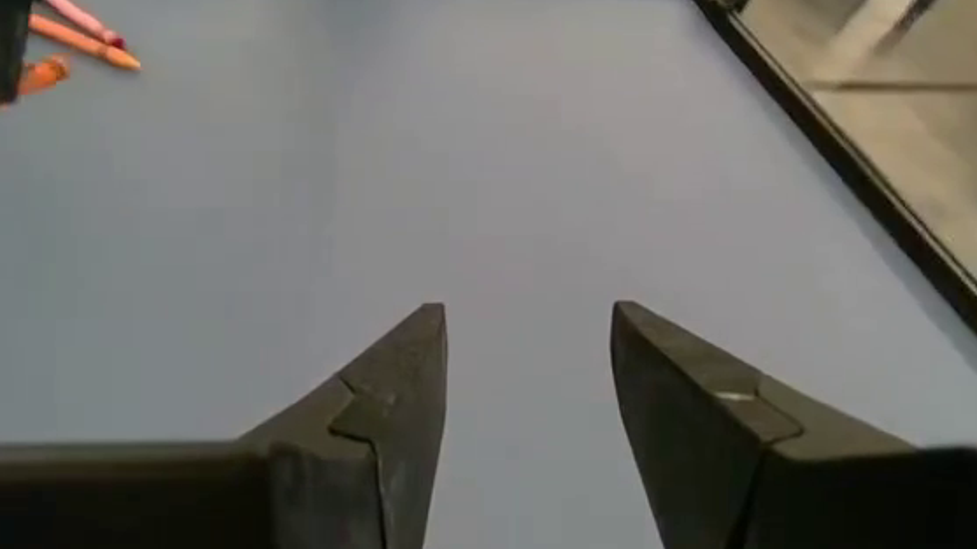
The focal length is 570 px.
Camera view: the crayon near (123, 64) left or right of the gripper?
Left.
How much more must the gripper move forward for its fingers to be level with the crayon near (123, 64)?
26 cm.
